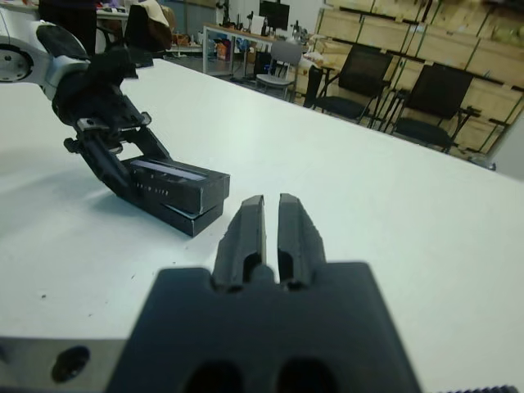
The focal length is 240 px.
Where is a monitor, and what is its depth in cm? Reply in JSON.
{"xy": [275, 20], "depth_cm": 350.5}
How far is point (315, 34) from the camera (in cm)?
290.7
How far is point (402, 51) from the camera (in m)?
2.369
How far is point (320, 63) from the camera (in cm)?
278.0
